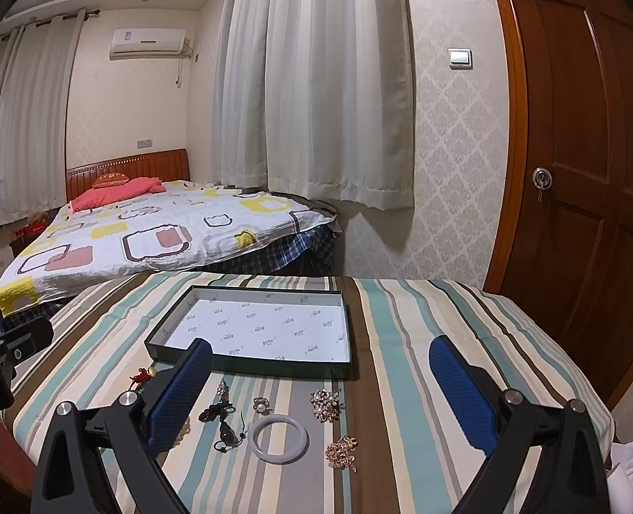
Q: I'd like the distance from the camera to the spot at [386, 343]. Report lengths in m.
A: about 0.432 metres
Q: I'd like the distance from the camera to the spot at [350, 147]. Report lengths in m.
A: about 1.037 metres
Q: I'd like the distance from the camera to the spot at [369, 214]. Report lengths in m.
A: about 1.121 metres
Q: I'd like the distance from the camera to the spot at [348, 490]. Report lengths in m.
A: about 0.196 metres
Q: I'd like the distance from the camera to the spot at [301, 66]. Report lengths in m.
A: about 1.001 metres
Q: I'd like the distance from the camera to the spot at [373, 295]. Report lengths in m.
A: about 0.579 metres
Q: Tell me the distance from the viewpoint to the spot at [372, 154]. Report lengths in m.
A: about 0.918 metres
